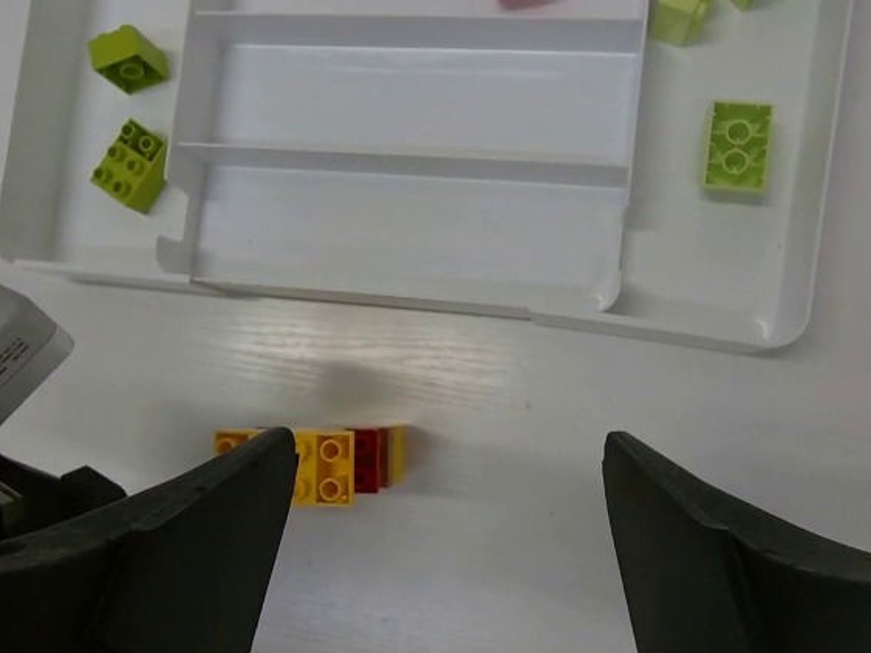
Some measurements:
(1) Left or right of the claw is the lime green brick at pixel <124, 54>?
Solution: left
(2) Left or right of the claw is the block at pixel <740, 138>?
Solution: right
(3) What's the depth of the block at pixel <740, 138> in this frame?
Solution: ~32.1 centimetres
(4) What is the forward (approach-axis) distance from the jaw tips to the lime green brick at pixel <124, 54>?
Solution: ~29.6 centimetres
